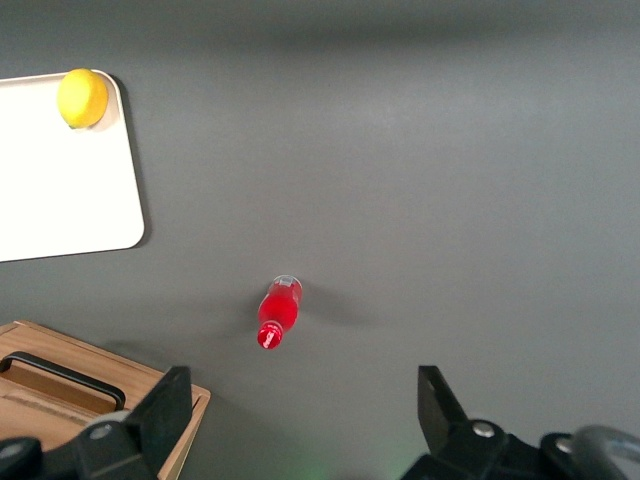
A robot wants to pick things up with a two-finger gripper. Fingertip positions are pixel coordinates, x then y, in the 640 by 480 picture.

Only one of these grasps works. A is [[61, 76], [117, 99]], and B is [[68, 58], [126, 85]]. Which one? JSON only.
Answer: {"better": "A", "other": "slips"}

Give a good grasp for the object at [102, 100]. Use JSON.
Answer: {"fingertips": [[85, 132], [89, 68]]}

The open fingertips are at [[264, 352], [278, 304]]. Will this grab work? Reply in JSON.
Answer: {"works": true}

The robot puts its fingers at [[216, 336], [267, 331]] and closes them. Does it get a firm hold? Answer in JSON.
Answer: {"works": false, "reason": "finger_hits_object"}

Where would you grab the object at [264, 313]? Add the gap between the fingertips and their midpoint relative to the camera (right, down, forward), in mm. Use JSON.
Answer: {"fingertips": [[242, 321], [297, 344]], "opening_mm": 75, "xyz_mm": [-68, 117, 484]}

